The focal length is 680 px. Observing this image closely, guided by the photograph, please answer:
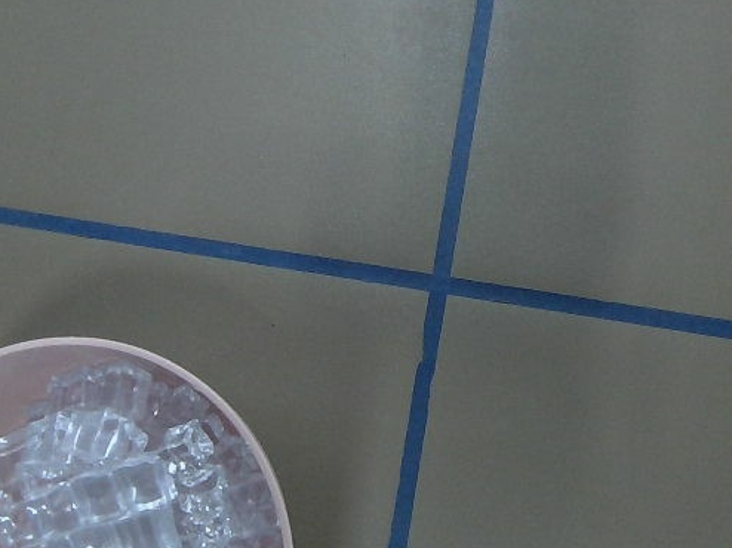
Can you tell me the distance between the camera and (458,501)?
372 mm

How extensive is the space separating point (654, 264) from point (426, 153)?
5.58 inches

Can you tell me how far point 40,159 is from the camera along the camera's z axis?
1.352 feet

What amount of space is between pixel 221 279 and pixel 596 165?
22.4cm

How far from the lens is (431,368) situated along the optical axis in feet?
1.255

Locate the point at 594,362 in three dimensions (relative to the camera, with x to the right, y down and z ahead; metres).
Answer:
(0.126, 0.049, 0.378)

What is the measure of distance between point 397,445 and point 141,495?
0.137 metres

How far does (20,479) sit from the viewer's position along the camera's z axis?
0.341 meters

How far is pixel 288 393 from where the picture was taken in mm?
385

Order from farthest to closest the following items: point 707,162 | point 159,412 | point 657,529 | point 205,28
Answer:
1. point 205,28
2. point 707,162
3. point 657,529
4. point 159,412

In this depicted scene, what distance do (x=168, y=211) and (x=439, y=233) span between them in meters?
0.160

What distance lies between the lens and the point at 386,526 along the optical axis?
0.373 metres

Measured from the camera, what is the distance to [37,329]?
39.9 cm

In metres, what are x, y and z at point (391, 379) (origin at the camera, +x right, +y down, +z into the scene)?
(0.014, 0.059, 0.383)

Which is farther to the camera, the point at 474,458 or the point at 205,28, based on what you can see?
the point at 205,28

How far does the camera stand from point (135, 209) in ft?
1.327

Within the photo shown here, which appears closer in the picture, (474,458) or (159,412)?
(159,412)

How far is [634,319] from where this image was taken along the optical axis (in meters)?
0.380

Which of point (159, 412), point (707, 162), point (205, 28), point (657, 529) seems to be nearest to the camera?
point (159, 412)

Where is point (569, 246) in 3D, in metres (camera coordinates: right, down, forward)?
(0.114, -0.015, 0.387)

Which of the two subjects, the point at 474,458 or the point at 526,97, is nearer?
the point at 474,458

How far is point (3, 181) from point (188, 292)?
5.32 inches

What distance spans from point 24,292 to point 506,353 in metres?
0.283
